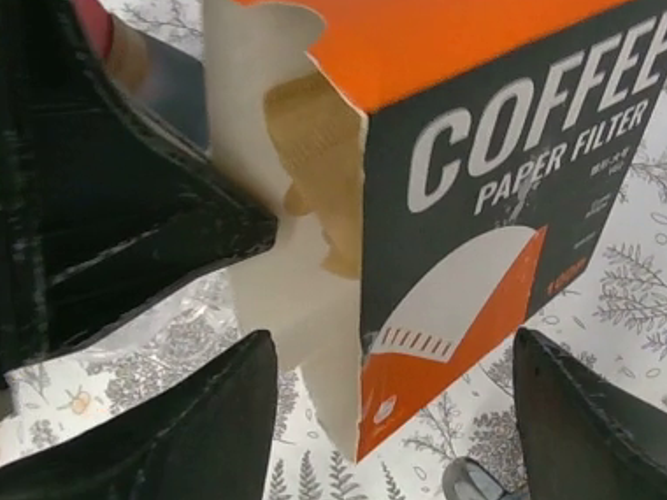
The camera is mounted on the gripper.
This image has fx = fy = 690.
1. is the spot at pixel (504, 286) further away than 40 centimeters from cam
Nope.
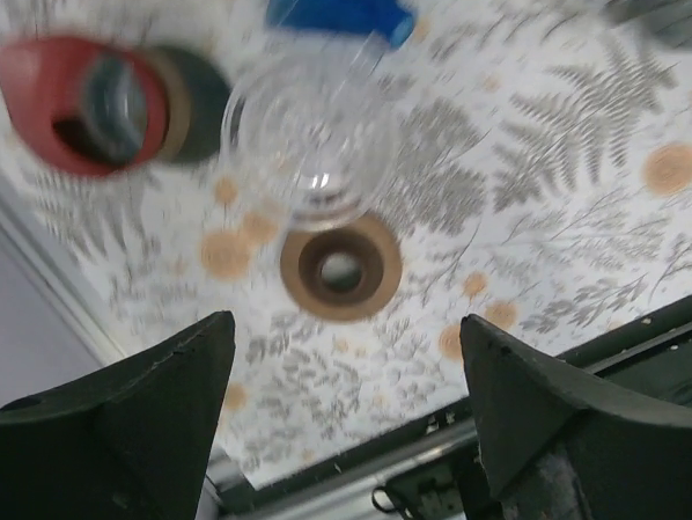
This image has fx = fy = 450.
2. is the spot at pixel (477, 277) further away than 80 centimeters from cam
Nope.
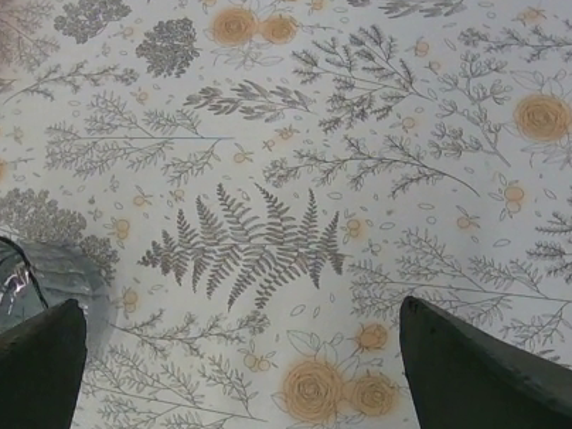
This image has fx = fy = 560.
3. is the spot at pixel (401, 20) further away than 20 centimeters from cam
Yep.
